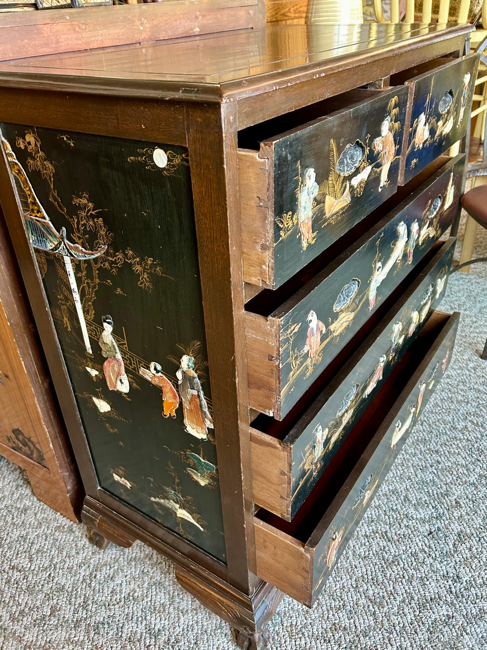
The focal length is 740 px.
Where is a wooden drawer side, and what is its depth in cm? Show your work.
Location: (256, 218)
Edge pixels: (250, 150), (260, 285)
Size in pixels = √((260 − 250)² + (285 − 150)²) = 135 px
Physical size ≈ 15.6 cm
Depth = focal length × physical size ÷ size in pixels = 740 × 15.6 ÷ 135 = 85.5 cm
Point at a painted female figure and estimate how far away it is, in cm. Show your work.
Location: (193, 400)
Edge pixels: (183, 355), (203, 439)
Size in pixels = √((203 − 183)² + (439 − 355)²) = 86 px
Physical size ≈ 12.0 cm
Depth = focal length × physical size ÷ size in pixels = 740 × 12.0 ÷ 86 = 103.3 cm
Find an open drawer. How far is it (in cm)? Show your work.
Location: (353, 472)
Edge pixels: (277, 587), (459, 314)
Size in pixels = √((459 − 277)² + (587 − 314)²) = 328 px
Physical size ≈ 56.4 cm
Depth = focal length × physical size ÷ size in pixels = 740 × 56.4 ÷ 328 = 127.2 cm
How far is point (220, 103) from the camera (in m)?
0.788
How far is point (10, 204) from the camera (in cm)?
107.2
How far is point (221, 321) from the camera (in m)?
0.928
